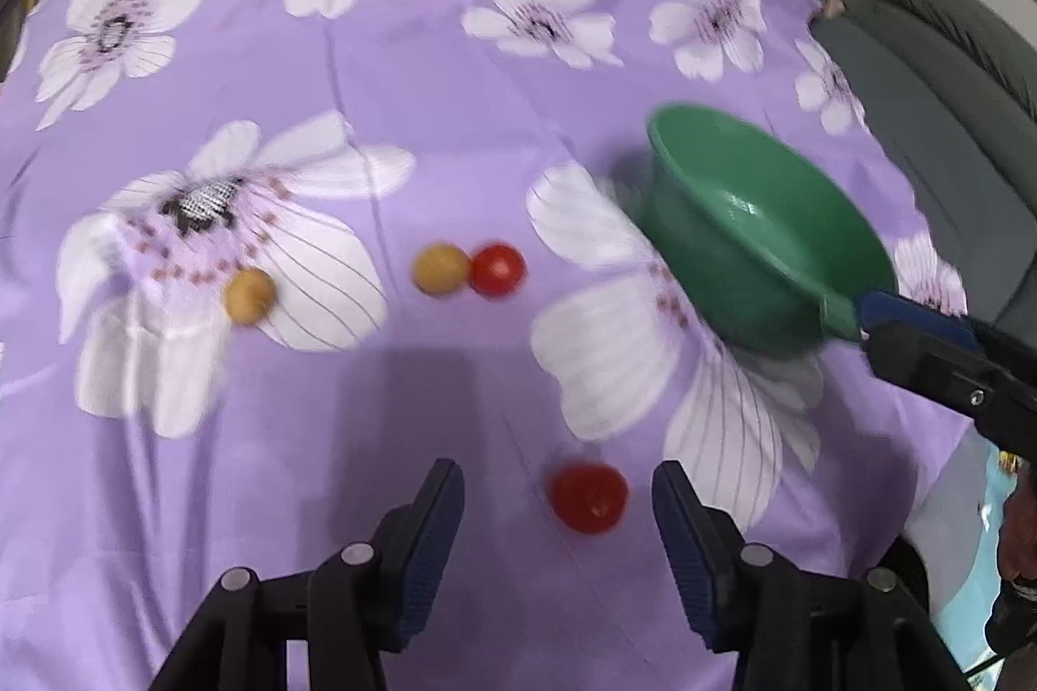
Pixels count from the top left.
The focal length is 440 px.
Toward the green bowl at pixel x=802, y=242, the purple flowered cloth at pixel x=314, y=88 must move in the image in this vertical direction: down.
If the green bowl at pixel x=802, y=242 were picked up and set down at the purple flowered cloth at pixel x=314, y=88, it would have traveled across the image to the left.
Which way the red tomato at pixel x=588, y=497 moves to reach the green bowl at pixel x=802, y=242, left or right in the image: right.
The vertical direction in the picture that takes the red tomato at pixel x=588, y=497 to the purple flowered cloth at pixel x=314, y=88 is up.
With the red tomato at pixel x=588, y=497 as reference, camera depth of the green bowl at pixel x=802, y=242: farther.
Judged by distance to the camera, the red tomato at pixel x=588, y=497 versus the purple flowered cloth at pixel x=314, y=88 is closer.
